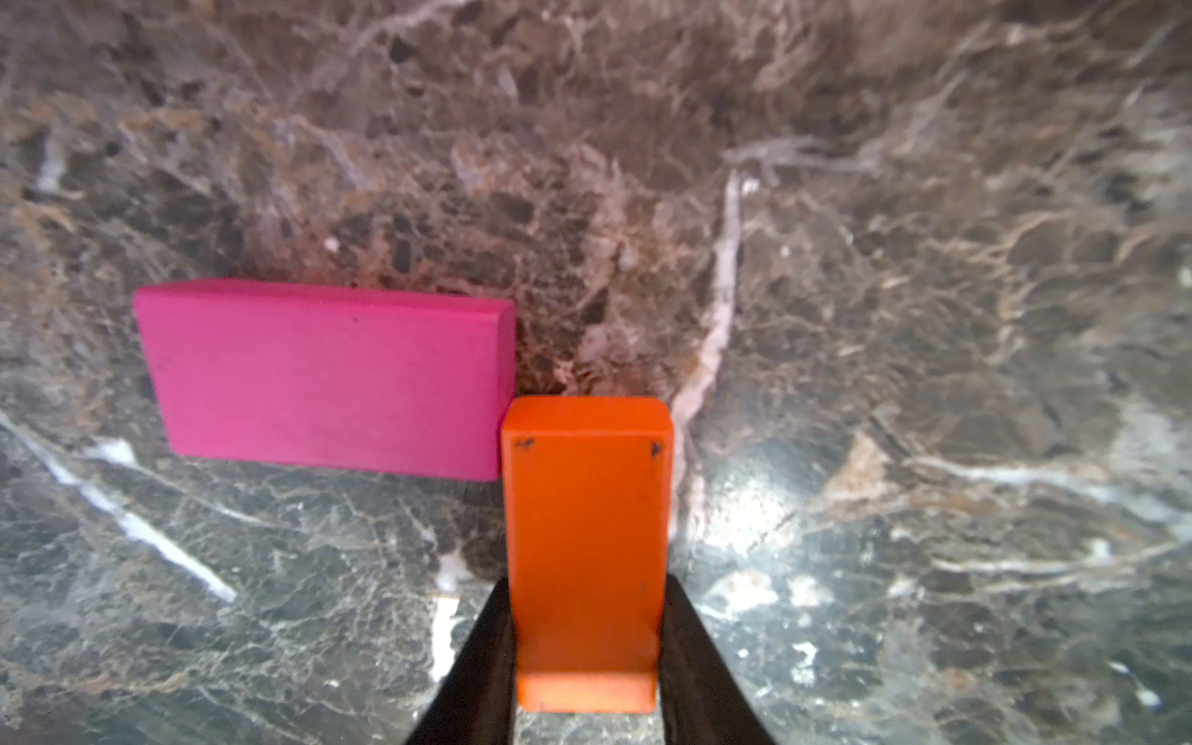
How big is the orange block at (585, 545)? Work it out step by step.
Actual size ≈ 6.2 cm
Edges: (582, 711), (588, 397)
Size in pixels = √((588 − 582)² + (711 − 397)²) = 314 px
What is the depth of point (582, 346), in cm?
8.1
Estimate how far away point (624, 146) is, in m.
0.071
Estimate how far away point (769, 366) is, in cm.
8.1
